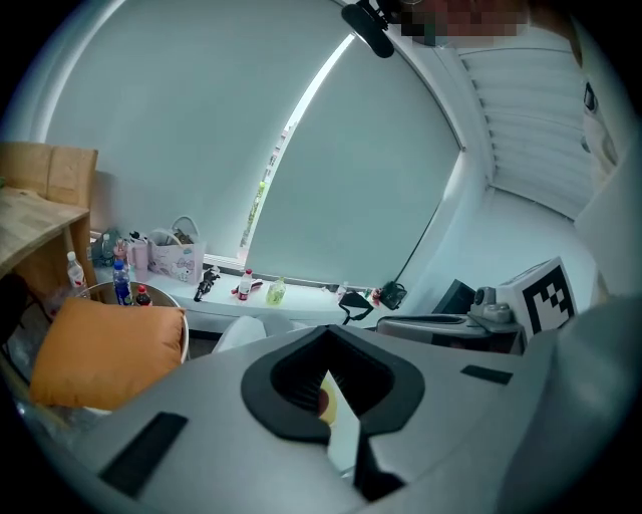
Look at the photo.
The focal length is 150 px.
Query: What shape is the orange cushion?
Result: The orange cushion is roughly rectangular, with rounded corners.
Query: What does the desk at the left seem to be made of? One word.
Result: Wood
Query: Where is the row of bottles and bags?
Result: They are on a white ledge below windows with closed blinds.
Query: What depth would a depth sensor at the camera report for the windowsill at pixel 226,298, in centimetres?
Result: 78.2
